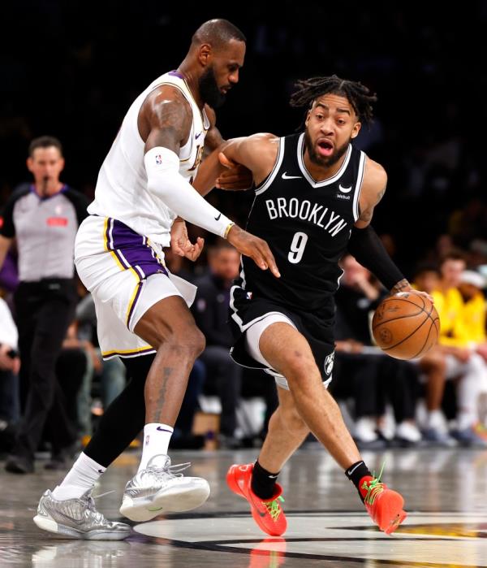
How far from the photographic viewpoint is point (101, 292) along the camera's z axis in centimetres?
896

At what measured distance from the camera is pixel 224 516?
1090 cm

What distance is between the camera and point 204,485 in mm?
7930

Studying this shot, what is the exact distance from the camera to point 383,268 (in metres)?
10.3

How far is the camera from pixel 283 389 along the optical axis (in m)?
9.88

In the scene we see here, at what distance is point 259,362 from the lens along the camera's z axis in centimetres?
962

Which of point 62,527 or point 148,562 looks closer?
point 148,562

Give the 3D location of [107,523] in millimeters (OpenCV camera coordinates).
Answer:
(-544, 958, 9148)

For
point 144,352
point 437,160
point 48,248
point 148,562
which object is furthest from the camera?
point 437,160

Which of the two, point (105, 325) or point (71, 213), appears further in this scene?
point (71, 213)

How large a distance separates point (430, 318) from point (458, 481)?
534 centimetres

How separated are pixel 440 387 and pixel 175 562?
51.0 feet

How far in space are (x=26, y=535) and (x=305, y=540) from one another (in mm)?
1117

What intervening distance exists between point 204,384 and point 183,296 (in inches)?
455

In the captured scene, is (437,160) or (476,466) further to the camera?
(437,160)

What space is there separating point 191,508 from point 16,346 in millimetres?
9899

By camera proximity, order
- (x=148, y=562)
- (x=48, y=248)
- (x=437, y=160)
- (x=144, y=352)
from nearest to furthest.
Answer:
(x=148, y=562) → (x=144, y=352) → (x=48, y=248) → (x=437, y=160)

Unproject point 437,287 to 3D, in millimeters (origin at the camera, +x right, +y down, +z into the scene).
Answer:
(1998, 33, 23500)

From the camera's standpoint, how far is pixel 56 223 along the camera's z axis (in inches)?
609

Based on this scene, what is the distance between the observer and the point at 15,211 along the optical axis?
50.6 feet

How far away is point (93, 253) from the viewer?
9.05 meters

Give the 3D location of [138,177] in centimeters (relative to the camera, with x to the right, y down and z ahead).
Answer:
(-42, -42, 909)

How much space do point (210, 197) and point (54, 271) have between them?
11151 millimetres
